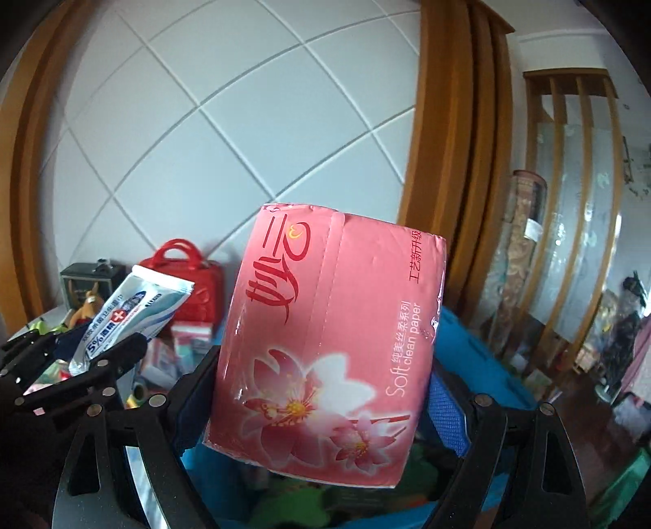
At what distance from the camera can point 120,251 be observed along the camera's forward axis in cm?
67.9

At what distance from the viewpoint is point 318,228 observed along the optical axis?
0.101 metres

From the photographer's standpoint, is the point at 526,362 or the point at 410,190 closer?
the point at 410,190

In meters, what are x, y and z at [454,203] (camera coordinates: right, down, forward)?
(0.464, -0.256, 0.752)

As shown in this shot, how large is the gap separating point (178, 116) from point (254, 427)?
0.868 m

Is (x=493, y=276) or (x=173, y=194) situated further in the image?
(x=493, y=276)

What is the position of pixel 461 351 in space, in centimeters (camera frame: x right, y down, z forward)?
(24.3, 12.7, 36.9)

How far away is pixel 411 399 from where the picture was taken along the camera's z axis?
8.3cm

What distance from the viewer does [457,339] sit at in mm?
389

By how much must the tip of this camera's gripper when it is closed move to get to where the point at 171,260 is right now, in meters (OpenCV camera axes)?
(-0.442, -0.088, 0.521)

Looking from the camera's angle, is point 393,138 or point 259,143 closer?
point 259,143

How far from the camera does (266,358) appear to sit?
88mm

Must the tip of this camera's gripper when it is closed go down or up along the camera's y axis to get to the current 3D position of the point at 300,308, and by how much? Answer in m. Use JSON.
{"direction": "up", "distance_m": 0.025}

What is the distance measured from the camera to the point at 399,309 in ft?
0.298

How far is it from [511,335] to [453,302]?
0.629 metres

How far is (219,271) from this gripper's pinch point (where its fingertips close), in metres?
0.623

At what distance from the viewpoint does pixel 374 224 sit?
10.0 centimetres

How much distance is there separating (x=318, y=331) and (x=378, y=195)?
0.838 metres

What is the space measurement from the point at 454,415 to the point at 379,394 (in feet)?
0.096

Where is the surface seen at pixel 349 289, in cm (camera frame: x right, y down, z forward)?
(1.1, 0.5, 9.4)

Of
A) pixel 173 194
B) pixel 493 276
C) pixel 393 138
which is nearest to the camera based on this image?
pixel 173 194

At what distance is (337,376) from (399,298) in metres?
0.037

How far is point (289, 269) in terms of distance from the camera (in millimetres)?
96

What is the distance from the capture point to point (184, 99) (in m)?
0.562

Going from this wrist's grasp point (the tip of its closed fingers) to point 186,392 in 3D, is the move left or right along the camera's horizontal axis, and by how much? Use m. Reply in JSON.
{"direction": "left", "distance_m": 0.048}

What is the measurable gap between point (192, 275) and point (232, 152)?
394mm

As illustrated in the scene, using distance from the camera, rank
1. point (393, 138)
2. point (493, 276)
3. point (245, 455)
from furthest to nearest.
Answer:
1. point (493, 276)
2. point (393, 138)
3. point (245, 455)
